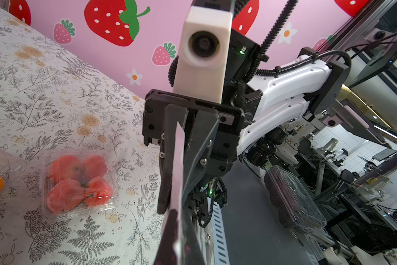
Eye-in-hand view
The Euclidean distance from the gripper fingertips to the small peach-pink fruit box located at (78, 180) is 8.4 in.
